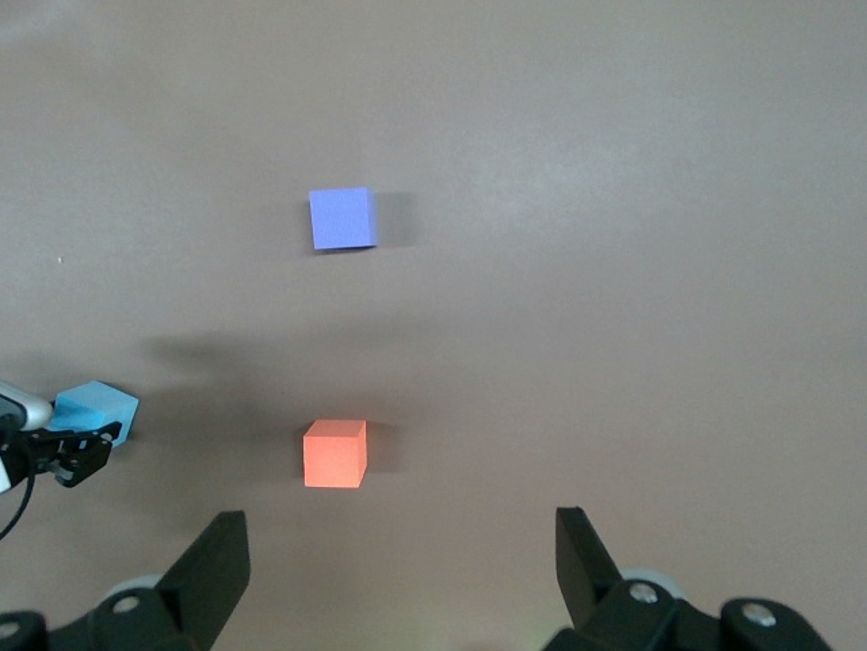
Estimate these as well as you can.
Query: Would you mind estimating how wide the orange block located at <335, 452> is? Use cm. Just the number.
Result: 7.3
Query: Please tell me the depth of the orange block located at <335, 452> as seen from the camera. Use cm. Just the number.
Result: 58.1
